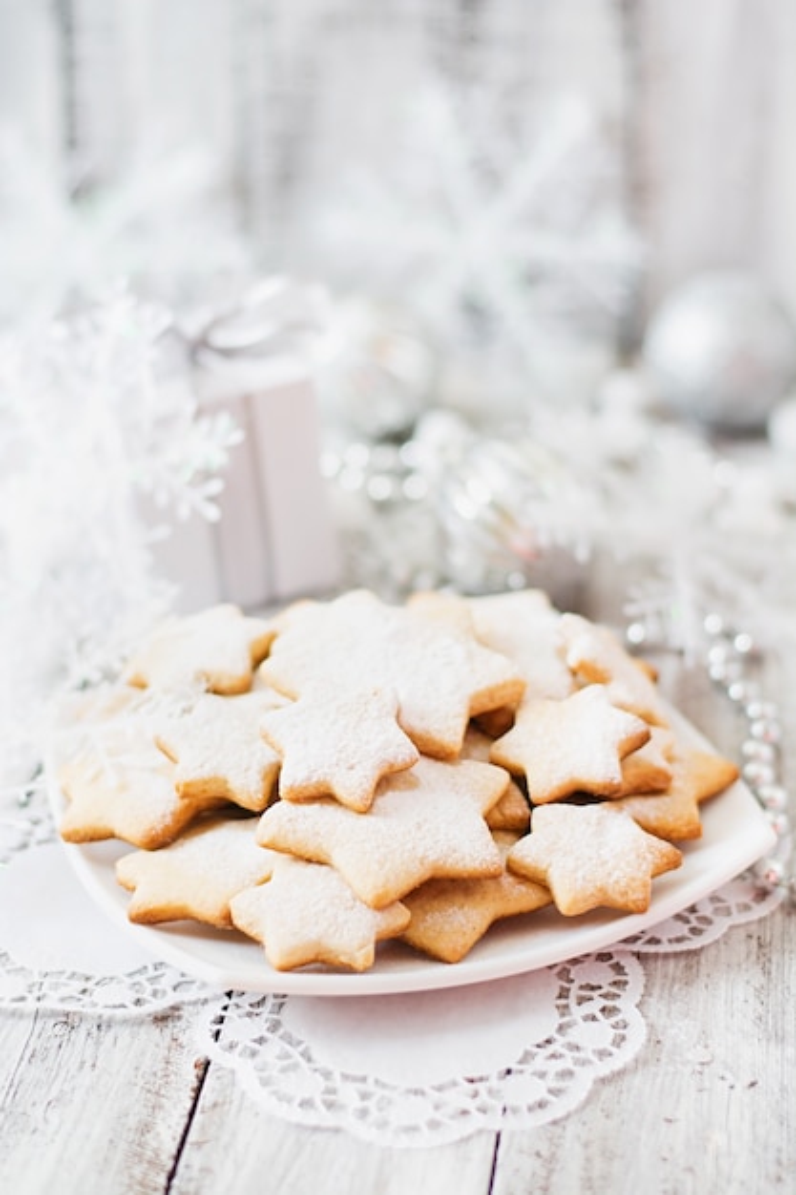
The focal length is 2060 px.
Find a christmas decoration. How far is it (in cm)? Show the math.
Location: (489, 243)
Edge pixels: (390, 159), (611, 350)
Span in pixels = sqrt((611 - 390)**2 + (350 - 159)**2) = 292 px
True span ~ 15.3 cm
Distance = focal length * true span / span in pixels = 2060 * 15.3 / 292 = 107.9 cm
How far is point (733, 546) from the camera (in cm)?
85.6
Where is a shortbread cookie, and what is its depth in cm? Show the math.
Location: (396, 665)
Edge pixels: (281, 632), (518, 701)
Span in pixels = sqrt((518 - 281)**2 + (701 - 632)**2) = 247 px
True span ~ 8.1 cm
Distance = focal length * true span / span in pixels = 2060 * 8.1 / 247 = 67.6 cm
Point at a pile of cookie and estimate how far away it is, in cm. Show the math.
Location: (384, 774)
Edge pixels: (58, 779), (733, 768)
Span in pixels = sqrt((733 - 58)**2 + (779 - 768)**2) = 675 px
True span ~ 21.1 cm
Distance = focal length * true span / span in pixels = 2060 * 21.1 / 675 = 64.4 cm
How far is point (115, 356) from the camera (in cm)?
75.9
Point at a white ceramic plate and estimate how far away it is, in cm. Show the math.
Location: (485, 959)
Edge pixels: (125, 930), (772, 844)
Span in pixels = sqrt((772 - 125)**2 + (930 - 844)**2) = 653 px
True span ~ 19.6 cm
Distance = focal length * true span / span in pixels = 2060 * 19.6 / 653 = 61.8 cm
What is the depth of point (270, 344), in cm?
82.7
